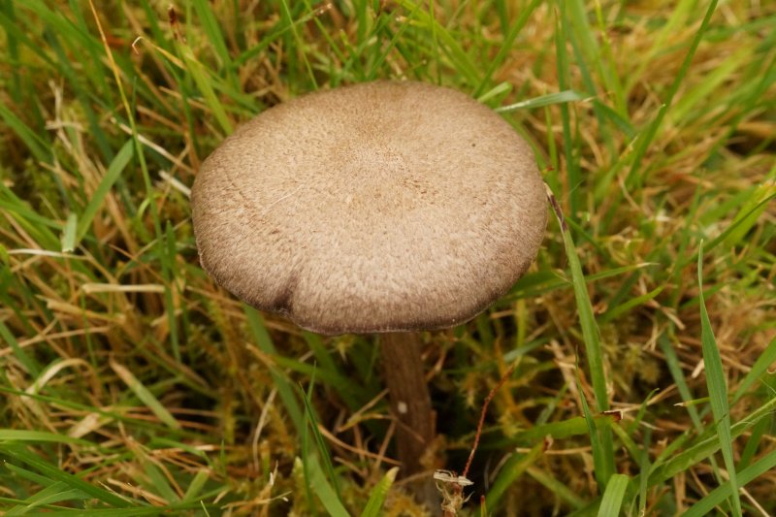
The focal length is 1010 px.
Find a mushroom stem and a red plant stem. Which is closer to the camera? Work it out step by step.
Mushroom stem: pixel (409, 405), depth ≈ 19.9 cm
Red plant stem: pixel (483, 414), depth ≈ 17.4 cm
Comparison: 17.4 < 19.9
Answer: red plant stem
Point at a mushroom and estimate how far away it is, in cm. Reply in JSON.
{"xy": [372, 220], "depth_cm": 15.9}
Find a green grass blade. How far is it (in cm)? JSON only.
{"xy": [589, 339], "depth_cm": 17.3}
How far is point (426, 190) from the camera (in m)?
0.163
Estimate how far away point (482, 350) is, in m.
0.208
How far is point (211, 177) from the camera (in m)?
0.174
